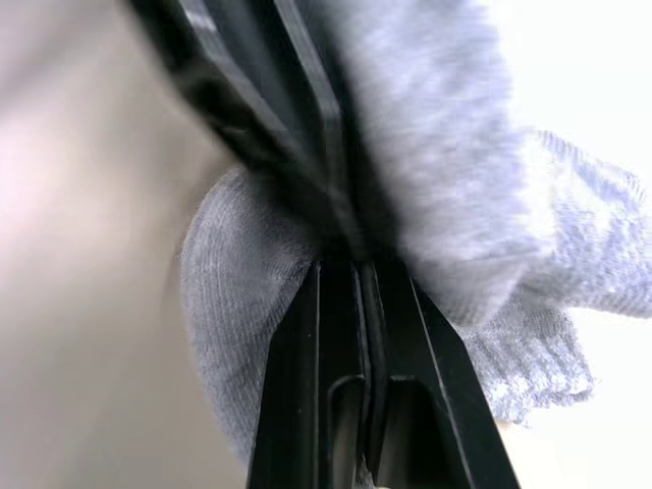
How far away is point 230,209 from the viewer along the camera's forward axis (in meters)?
0.086

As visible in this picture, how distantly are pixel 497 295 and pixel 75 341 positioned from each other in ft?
0.285

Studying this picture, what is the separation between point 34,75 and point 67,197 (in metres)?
0.047

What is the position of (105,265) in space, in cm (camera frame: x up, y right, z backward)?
(-0.6, -5.1, -9.2)

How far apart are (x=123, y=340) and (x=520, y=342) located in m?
0.087

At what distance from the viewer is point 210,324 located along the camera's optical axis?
0.078 meters

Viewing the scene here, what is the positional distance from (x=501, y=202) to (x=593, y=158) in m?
0.040

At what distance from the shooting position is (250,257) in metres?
0.085

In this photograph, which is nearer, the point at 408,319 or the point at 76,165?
the point at 408,319

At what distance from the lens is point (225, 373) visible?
0.248 feet

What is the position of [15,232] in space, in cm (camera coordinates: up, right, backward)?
(0.2, -7.5, -9.6)

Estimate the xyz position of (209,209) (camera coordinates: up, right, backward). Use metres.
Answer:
(0.007, -0.025, -0.086)

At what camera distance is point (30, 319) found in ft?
0.287

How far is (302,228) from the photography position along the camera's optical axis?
0.088m

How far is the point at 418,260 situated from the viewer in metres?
0.072

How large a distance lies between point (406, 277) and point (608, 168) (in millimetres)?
51

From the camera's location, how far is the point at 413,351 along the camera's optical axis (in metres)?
0.060

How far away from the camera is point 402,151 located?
0.059m

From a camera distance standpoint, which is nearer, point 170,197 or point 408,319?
point 408,319

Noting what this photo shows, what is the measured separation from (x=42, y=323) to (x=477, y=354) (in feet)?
0.317
